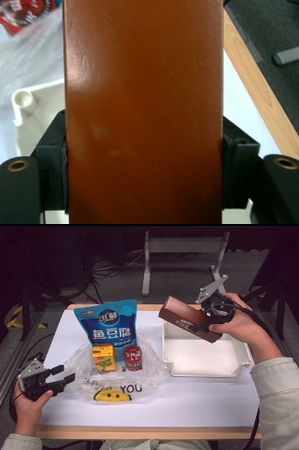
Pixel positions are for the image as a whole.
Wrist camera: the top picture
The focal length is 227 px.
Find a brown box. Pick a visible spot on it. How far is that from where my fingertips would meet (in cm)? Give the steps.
Where the fingertips would meet: pixel (134, 119), depth ≈ 11.2 cm
Brown box: pixel (143, 100), depth ≈ 7.1 cm
Ahead = object depth − fingertip depth = 7.1 − 11.2 = -4.1 cm
Right of the fingertips ≈ 0.0 cm
Down from the fingertips ≈ -0.8 cm
Straight-line distance = √(ahead² + right² + down²) = √((-4.1)² + 0.0² + (-0.8)²) = 4.2 cm
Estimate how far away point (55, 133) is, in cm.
7.8
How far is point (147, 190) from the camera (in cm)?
7.3
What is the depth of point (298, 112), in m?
1.166
